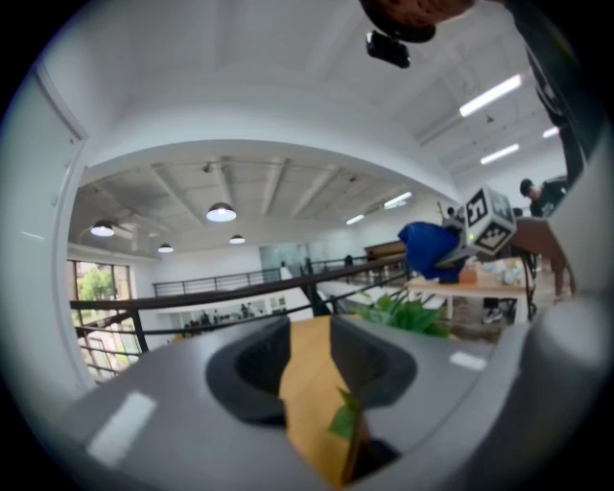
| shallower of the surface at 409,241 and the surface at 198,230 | surface at 409,241 |
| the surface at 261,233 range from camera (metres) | 6.70 |
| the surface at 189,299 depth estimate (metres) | 0.74 |
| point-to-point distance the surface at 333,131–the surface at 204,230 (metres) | 6.64 |
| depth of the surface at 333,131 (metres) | 1.38 |
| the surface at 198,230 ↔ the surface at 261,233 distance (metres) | 2.96 |
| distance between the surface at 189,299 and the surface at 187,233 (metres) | 6.65 |
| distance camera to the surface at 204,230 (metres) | 5.74 |
